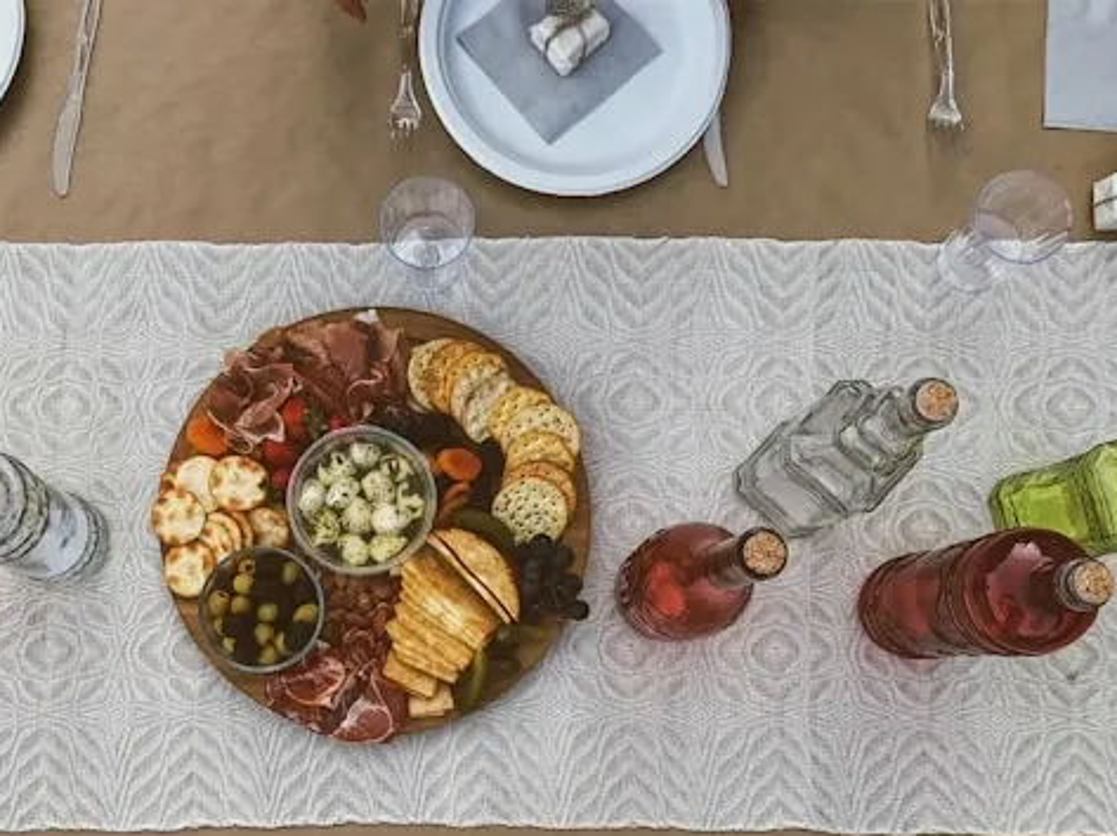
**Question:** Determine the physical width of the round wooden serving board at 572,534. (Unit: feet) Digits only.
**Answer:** 1.2

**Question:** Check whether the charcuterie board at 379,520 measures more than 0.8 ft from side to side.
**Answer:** Yes.

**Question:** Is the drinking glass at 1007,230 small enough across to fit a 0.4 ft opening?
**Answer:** Yes.

